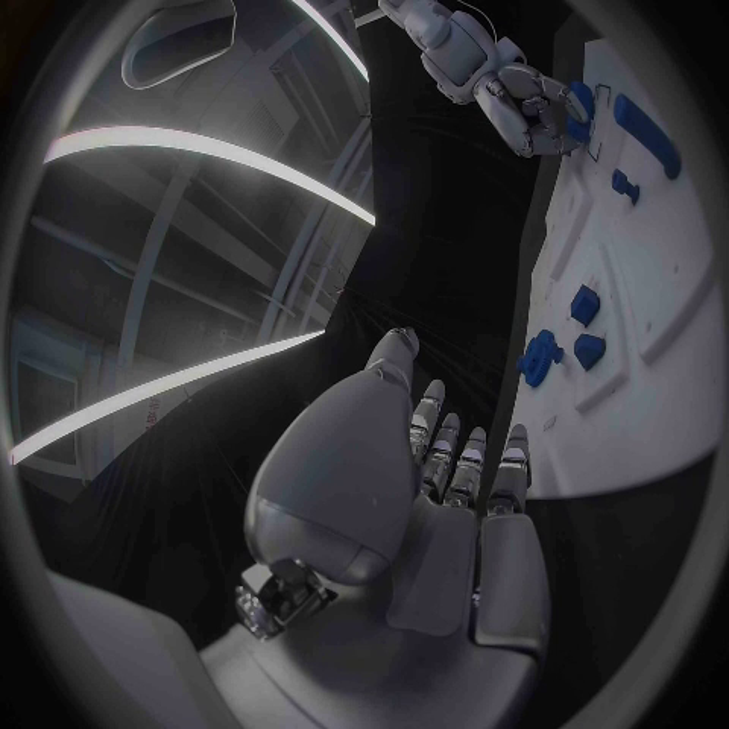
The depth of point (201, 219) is 1.53 m.
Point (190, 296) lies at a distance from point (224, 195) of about 0.97 m.
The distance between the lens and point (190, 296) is 1.75 m.
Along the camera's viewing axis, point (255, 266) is 2.21 m out.
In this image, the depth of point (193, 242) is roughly 1.57 m.
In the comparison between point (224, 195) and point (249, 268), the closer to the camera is point (224, 195).
